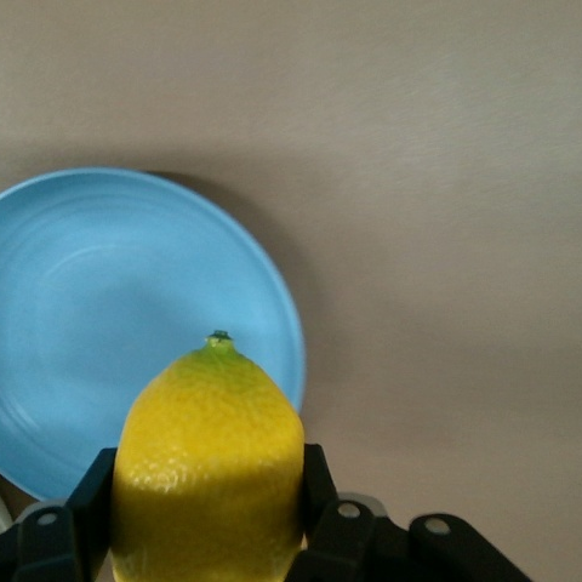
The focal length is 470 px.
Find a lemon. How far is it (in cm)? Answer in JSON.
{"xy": [210, 460], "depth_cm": 11.9}
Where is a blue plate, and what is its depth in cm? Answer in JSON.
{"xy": [89, 275], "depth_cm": 25.1}
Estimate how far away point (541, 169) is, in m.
0.223
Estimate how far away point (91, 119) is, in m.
0.236
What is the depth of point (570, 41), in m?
0.208
